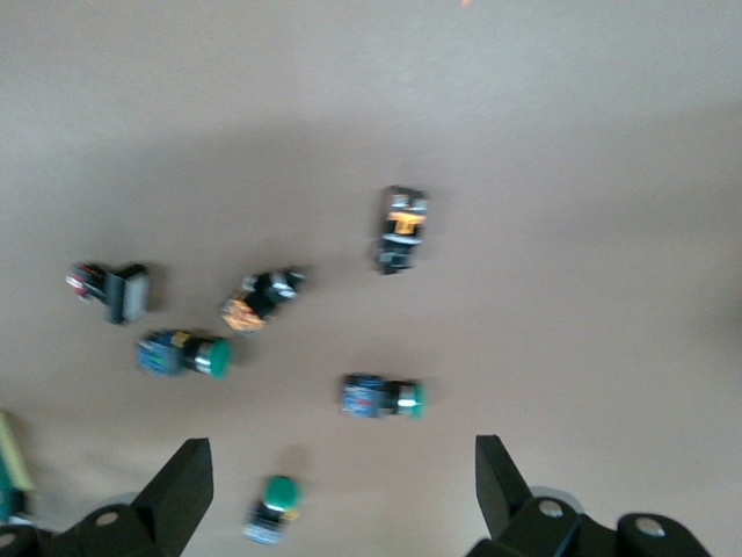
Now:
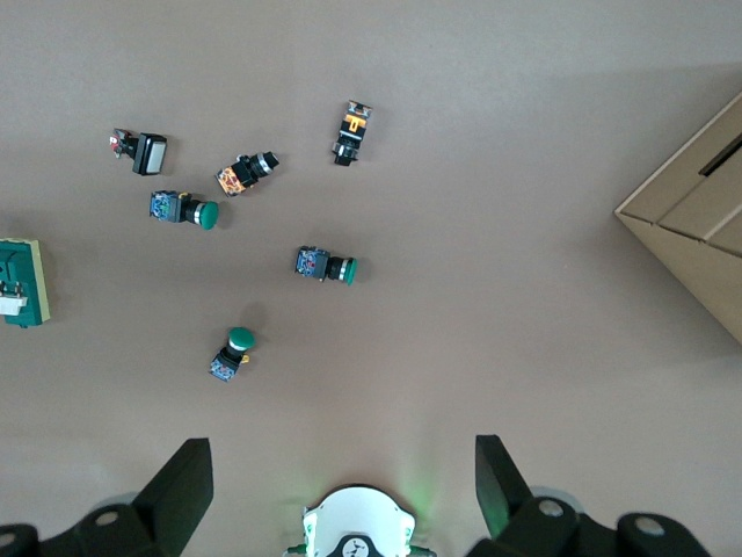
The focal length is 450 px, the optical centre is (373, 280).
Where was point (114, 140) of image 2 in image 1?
[74, 282]
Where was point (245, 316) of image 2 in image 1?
[282, 461]
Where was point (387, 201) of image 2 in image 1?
[454, 305]
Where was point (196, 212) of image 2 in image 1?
[201, 360]
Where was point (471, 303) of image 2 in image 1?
[571, 410]
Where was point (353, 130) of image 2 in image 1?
[400, 232]
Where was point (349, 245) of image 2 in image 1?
[407, 364]
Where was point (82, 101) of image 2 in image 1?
[24, 235]
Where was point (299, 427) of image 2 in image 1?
out of view
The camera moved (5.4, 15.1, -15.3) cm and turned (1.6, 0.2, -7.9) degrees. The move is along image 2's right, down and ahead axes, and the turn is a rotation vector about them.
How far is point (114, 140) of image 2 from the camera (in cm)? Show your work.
Match in image 1: (74, 282)
Lens distortion: small
Without the rotation = (74, 282) rotated by (-1.6, -0.2, 7.9) degrees = (74, 253)
Parallax in y = 253 − 140 = 113 px
Pixels from centre = 253 − 280 = -27 px
Depth = (focal length × move down − pixels from centre × move ahead) / parallax = (450 × 15.1 − (-27) × (-15.3)) / 113 = (6795 − 413.1) / 113 = 6381.9 / 113 = 56.5 cm
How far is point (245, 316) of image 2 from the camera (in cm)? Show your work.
Match in image 1: (282, 461)
Lens distortion: small
Without the rotation = (282, 461) rotated by (-1.6, -0.2, 7.9) degrees = (254, 461)
Parallax in y = 461 − 316 = 145 px
Pixels from centre = 461 − 280 = 181 px
Depth = (focal length × move down − pixels from centre × move ahead) / parallax = (450 × 15.1 − 181 × (-15.3)) / 145 = (6795 − (-2769.3)) / 145 = 9564.3 / 145 = 66.0 cm
